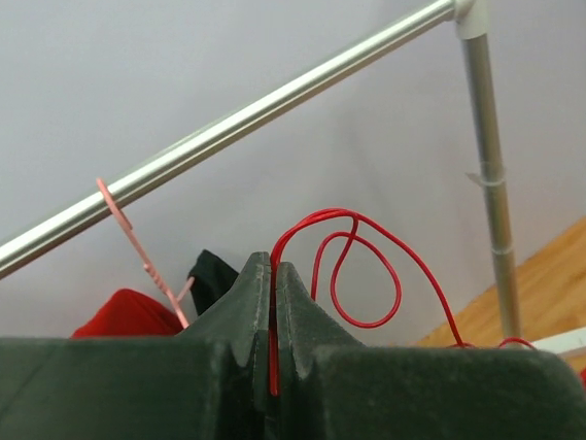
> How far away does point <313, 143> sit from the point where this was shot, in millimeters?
about 559 millimeters
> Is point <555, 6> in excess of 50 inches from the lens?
no
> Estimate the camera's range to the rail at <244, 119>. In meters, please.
about 0.287 meters
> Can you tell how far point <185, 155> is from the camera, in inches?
about 11.0 inches
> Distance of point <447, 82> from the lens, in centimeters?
about 62.1 centimeters
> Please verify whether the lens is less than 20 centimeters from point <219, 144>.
no
